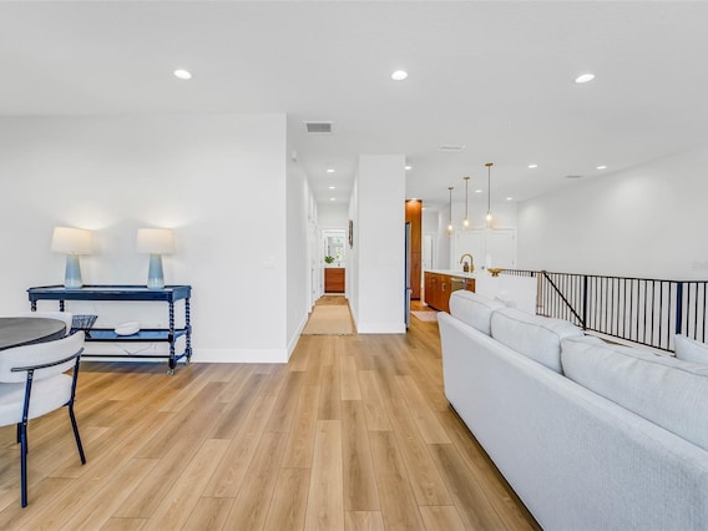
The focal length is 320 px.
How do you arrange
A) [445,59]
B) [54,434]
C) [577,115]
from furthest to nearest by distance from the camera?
[577,115] → [445,59] → [54,434]

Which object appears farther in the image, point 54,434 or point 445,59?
point 445,59

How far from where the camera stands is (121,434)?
6.92 ft

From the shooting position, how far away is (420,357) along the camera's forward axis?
389cm

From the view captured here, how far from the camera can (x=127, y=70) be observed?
261cm

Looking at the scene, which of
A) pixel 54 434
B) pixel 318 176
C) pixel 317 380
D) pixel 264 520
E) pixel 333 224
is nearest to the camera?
pixel 264 520

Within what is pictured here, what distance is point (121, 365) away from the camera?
343cm

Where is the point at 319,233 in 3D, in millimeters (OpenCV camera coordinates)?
(-1057, -943, 9425)

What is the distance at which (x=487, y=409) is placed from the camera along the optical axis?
186 cm

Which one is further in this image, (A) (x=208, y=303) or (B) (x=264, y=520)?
(A) (x=208, y=303)

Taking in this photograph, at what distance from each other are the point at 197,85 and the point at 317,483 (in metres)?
3.34

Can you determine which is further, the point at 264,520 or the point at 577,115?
the point at 577,115

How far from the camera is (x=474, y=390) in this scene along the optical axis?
6.73ft

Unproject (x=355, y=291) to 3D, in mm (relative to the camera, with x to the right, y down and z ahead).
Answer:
(10, 447, 5556)

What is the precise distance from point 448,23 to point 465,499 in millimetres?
2875

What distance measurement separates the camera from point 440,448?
6.71 ft

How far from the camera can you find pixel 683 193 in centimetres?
510

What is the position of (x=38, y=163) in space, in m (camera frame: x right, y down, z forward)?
(-3.64, -1.16, 3.46)

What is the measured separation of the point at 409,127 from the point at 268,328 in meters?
2.94

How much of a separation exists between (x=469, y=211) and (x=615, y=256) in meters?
3.66

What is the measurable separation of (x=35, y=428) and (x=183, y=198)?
2.40m

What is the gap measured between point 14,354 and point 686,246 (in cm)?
757

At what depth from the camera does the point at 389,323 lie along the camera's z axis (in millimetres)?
5033
